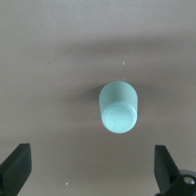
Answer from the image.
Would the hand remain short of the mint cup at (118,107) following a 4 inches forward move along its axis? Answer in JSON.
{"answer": true}
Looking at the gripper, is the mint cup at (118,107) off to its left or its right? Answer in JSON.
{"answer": "right"}
